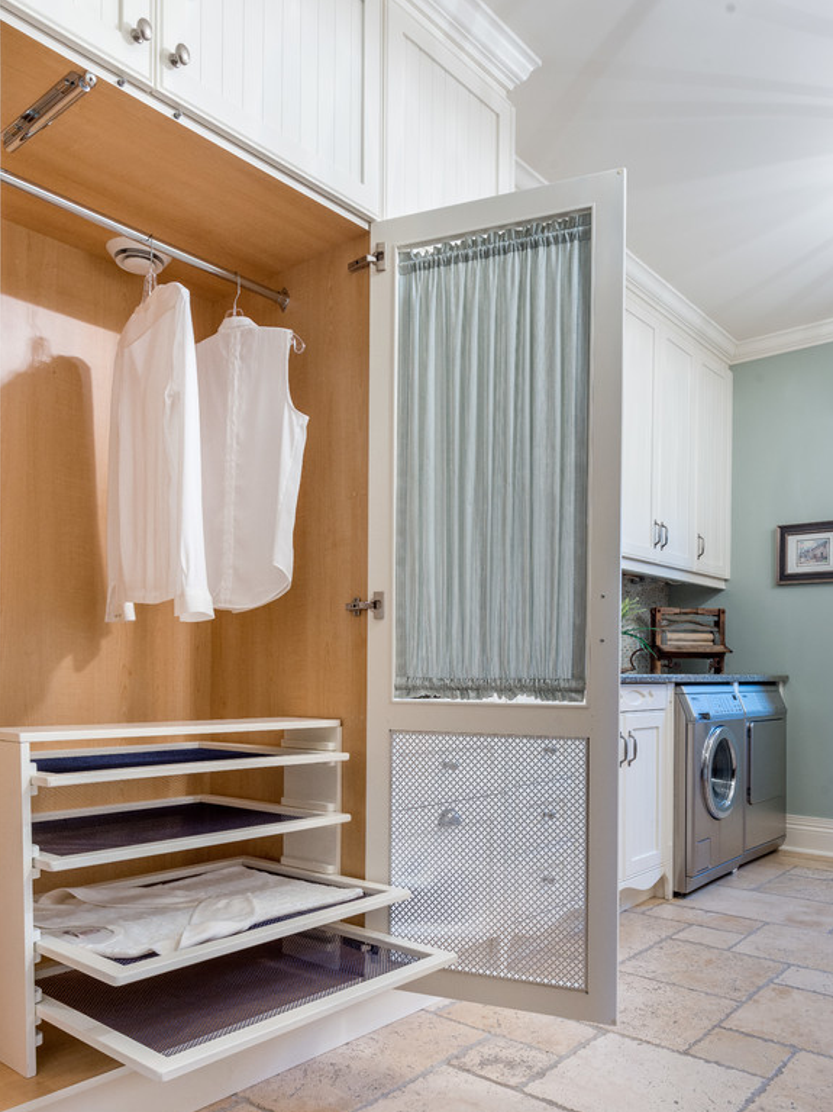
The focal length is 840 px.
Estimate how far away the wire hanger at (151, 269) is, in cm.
204.9
